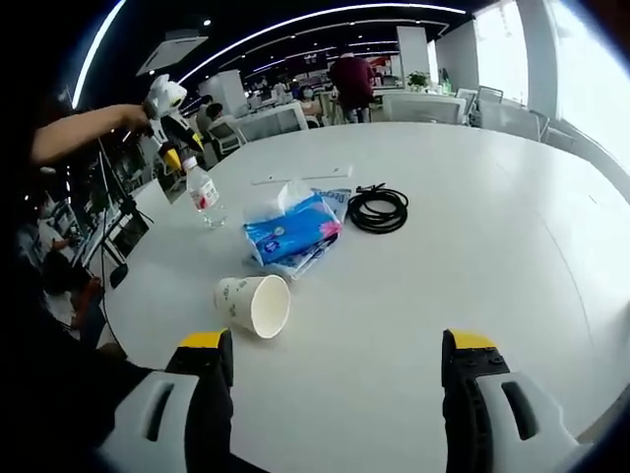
Compute the norm of the vector from the cup at (254,304) to the spot at (257,272). Give it in inches.
5.0
Checking: how far is the cup at (254,304) from my camera right now? Give it in inches.
8.4
For this image, determine the depth of the spot at (322,299). Give it in inches.
10.9
Tell me which of the spot at (257,272) and the spot at (220,352) is more distant from the lens.
spot at (257,272)
Range to the spot at (376,287)? Give it in inches.
10.7
Camera-to-spot at (234,366) range? Give it in inches.
8.5
